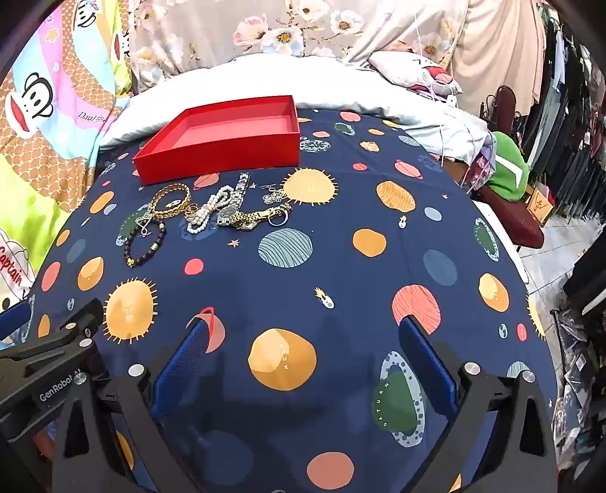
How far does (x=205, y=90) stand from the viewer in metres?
0.556

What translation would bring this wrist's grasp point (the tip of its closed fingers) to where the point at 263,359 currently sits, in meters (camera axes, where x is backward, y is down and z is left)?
(-0.024, 0.037, 0.030)

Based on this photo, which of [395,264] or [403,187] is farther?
[403,187]

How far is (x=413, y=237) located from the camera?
9.10 inches

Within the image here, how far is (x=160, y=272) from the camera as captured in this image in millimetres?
196

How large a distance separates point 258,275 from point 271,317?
0.041m

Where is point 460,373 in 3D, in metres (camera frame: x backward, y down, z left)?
(-0.063, 0.043, -0.056)

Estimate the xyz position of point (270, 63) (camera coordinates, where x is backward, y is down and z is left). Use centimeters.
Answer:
(-83.9, -91.4, 16.1)

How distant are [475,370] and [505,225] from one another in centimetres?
113.1

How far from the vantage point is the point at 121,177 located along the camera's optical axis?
31.7 cm

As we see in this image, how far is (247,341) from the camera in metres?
0.162

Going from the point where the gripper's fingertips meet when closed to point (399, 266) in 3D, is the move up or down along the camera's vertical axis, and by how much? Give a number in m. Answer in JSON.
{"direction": "up", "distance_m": 0.027}

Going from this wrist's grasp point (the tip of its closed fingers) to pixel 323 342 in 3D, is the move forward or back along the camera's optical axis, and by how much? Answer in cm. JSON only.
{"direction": "forward", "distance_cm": 3.4}

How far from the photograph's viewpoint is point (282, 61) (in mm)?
854

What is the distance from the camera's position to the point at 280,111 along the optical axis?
1.436ft

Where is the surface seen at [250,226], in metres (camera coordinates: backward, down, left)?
(-0.231, -0.029, 0.054)

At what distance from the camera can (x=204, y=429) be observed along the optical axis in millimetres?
117

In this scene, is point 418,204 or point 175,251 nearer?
point 175,251

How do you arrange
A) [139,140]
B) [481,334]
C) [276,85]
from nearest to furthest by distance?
[481,334], [139,140], [276,85]

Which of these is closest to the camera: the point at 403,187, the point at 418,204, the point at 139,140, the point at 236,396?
the point at 236,396

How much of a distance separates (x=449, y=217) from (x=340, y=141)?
223mm

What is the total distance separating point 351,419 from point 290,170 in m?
0.285

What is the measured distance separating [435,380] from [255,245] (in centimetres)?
18.6

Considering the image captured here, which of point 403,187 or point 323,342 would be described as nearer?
point 323,342

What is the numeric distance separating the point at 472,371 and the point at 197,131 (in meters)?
0.545

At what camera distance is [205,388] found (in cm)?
13.6

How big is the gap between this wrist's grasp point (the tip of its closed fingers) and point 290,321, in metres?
0.048
